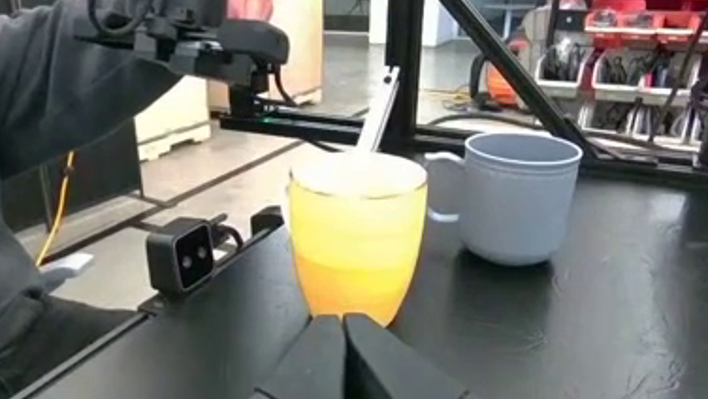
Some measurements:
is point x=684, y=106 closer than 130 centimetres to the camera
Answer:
No.
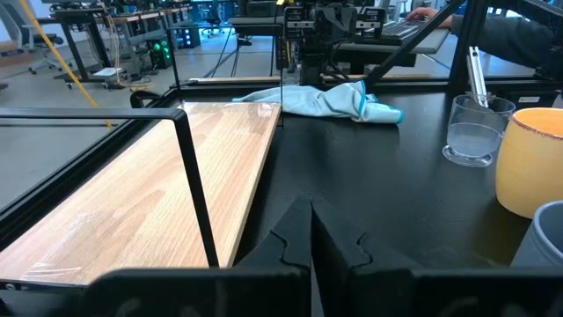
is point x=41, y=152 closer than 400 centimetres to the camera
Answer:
Yes.
